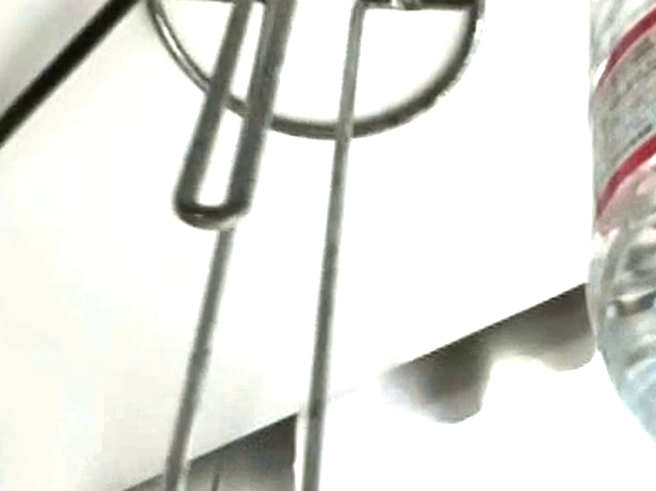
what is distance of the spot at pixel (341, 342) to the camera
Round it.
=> About 61 centimeters.
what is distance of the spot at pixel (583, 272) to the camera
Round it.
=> About 56 centimeters.
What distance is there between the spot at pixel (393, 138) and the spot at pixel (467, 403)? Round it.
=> About 14 centimeters.
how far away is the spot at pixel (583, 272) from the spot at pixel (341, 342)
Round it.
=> About 12 centimeters.
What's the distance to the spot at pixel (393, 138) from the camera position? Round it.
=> About 53 centimeters.
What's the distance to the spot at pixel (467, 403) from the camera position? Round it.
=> About 59 centimeters.
